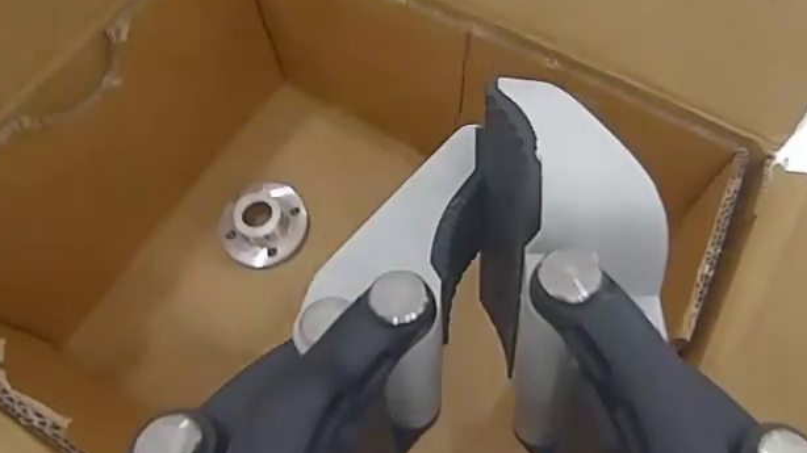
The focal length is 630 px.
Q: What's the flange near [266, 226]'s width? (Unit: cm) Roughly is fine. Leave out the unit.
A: 6
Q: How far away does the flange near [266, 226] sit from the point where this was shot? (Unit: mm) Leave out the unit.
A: 390
